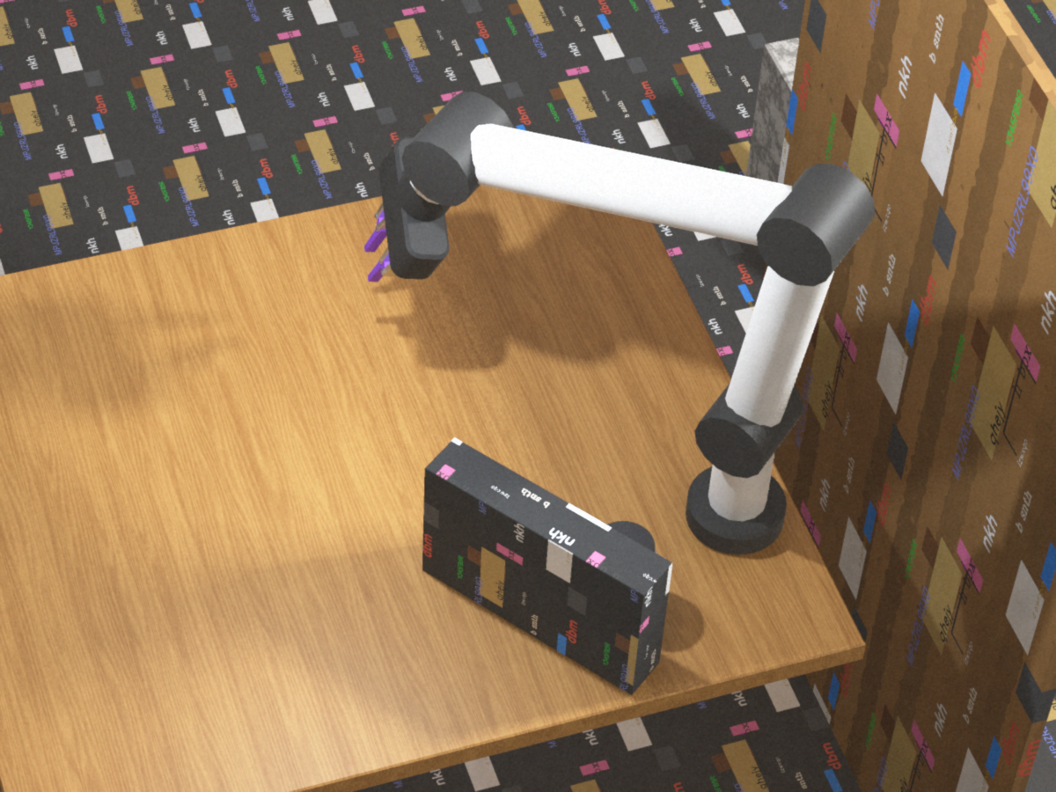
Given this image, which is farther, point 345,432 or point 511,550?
point 345,432

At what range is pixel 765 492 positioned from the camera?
3174 millimetres

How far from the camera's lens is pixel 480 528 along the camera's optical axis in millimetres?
3044

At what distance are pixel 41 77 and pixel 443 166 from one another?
80.84 inches

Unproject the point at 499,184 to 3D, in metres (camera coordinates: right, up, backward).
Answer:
(-0.030, 0.222, -3.000)

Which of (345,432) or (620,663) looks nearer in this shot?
(620,663)

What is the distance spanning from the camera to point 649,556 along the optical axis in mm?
2969

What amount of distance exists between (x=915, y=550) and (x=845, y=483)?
0.220 meters

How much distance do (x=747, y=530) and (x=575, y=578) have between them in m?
0.274

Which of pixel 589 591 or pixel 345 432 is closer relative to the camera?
pixel 589 591

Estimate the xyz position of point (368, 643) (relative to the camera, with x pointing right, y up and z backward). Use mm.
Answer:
(-173, -269, -3102)

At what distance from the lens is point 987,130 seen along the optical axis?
311.9cm

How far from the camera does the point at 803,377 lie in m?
3.867

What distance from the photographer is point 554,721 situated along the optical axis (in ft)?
9.993

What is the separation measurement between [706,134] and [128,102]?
0.984 meters

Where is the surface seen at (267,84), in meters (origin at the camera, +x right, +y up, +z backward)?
(-0.447, 0.533, -4.902)

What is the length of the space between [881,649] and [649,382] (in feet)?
2.141

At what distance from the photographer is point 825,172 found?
2.841m

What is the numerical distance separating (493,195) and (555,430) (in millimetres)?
387

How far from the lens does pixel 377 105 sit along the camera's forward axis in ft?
16.014

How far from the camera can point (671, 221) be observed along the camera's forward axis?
9.532 feet
